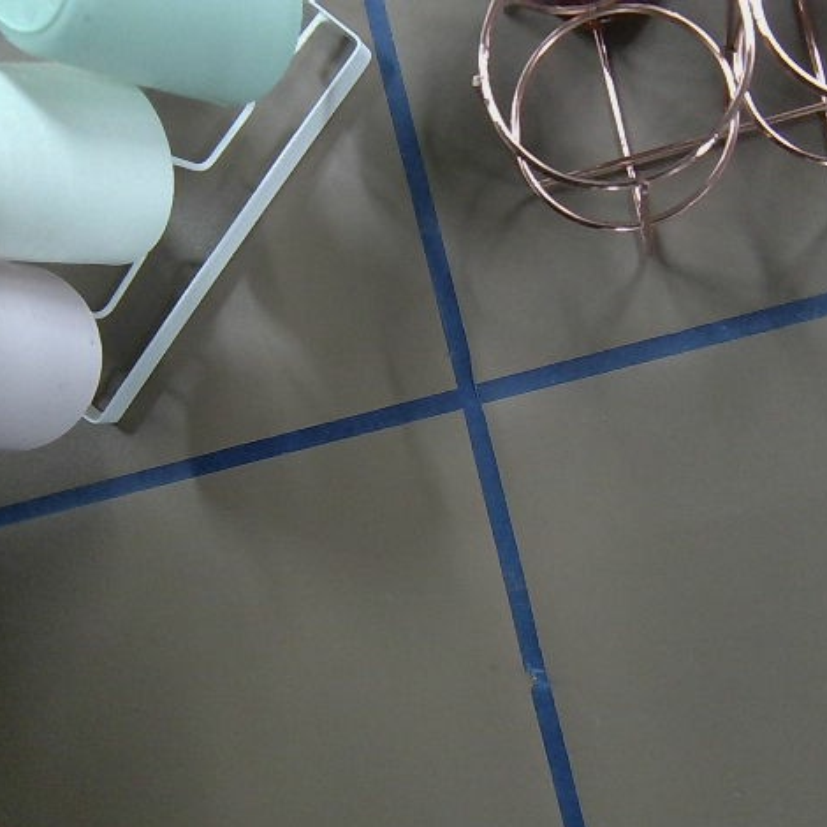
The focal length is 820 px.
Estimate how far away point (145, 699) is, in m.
0.419
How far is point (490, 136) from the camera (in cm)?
38.4
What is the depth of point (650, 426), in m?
0.373
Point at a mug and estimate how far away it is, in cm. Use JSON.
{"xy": [219, 51], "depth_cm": 28.7}
